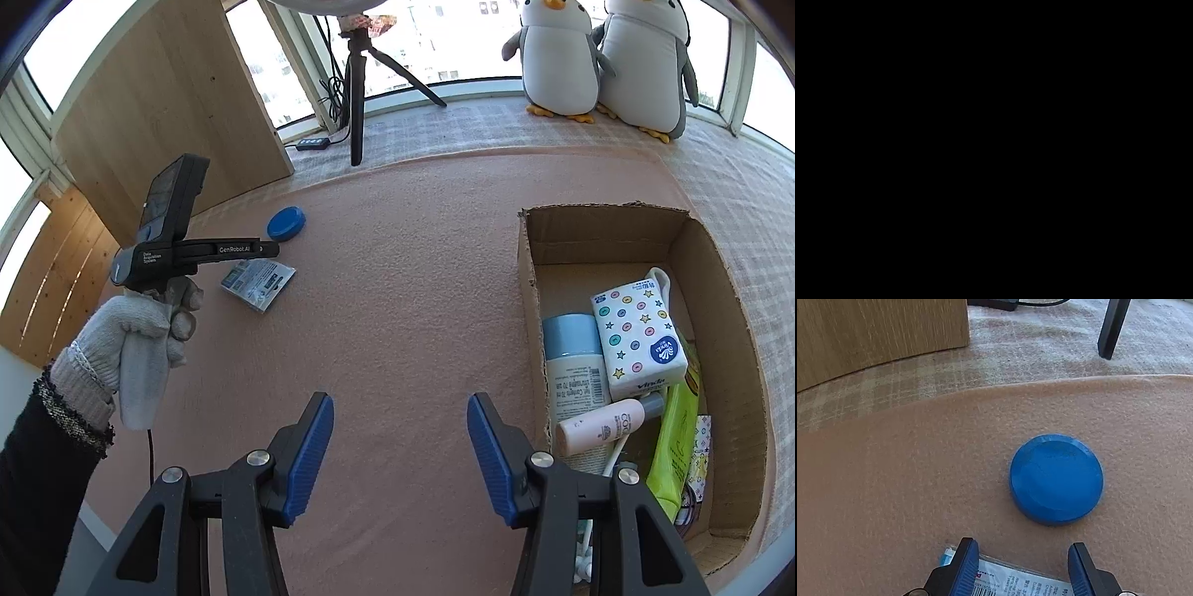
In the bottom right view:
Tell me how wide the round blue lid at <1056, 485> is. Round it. 0.05 m
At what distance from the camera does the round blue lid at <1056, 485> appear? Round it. 0.13 m
